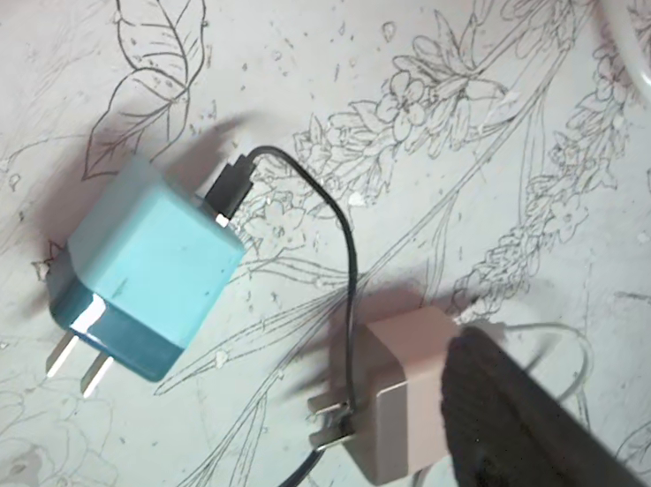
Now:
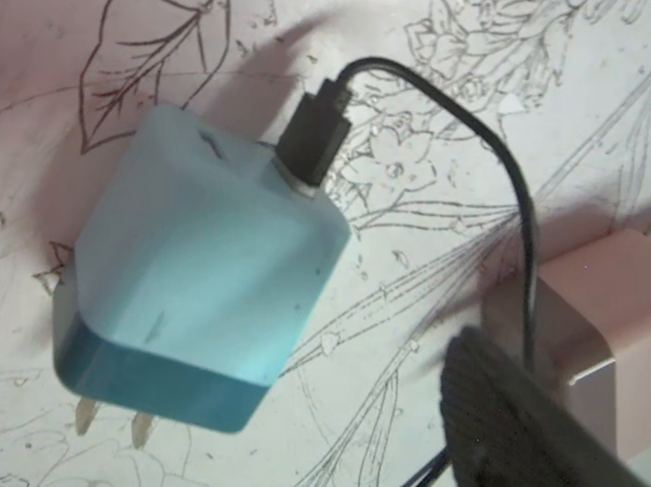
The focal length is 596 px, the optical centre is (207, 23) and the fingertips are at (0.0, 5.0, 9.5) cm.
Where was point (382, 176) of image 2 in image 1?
[270, 234]
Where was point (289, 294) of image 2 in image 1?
[205, 284]
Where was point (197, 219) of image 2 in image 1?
[157, 219]
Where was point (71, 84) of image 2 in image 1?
[85, 133]
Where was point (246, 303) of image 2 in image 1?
[178, 285]
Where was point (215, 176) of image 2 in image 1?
[170, 198]
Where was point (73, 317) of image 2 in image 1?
[68, 276]
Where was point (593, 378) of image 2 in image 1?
[390, 396]
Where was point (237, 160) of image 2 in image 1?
[183, 194]
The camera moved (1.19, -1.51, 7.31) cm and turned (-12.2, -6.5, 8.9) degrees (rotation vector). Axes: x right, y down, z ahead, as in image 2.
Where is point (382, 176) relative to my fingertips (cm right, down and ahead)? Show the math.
Same point in image 1: (270, 234)
Lens distortion: small, but non-square pixels can throw off triangulation
Depth ~ 13.6 cm
Right of the camera ~ 4.0 cm
Down from the camera ~ 3.3 cm
Offset = (right, down, depth) - fingertips = (4.0, 3.3, 13.6) - (0.0, 5.0, 9.5) = (4.0, -1.7, 4.1) cm
Between the fingers? no
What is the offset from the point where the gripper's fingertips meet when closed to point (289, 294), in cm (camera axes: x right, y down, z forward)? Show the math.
Same point in image 1: (205, 284)
Lens distortion: small
With the camera's turn undone = (205, 284) rotated by (12.2, 6.5, -8.9) degrees = (300, 138)
Parallax in y = 138 - 294 = -156 px
Pixels from centre = 138 - 23 = 115 px
Depth = (focal length * move down - pixels from centre * move ahead) / parallax = (596 * (-1.51) - 115 * 7.31) / (-156) = (-899.96 - 840.65) / (-156) = -1740.61 / (-156) = 11.2 cm
Right of the camera ~ 1.6 cm
Down from the camera ~ 4.8 cm
Offset = (right, down, depth) - fingertips = (1.6, 4.8, 11.2) - (0.0, 5.0, 9.5) = (1.6, -0.2, 1.7) cm
Between the fingers? no
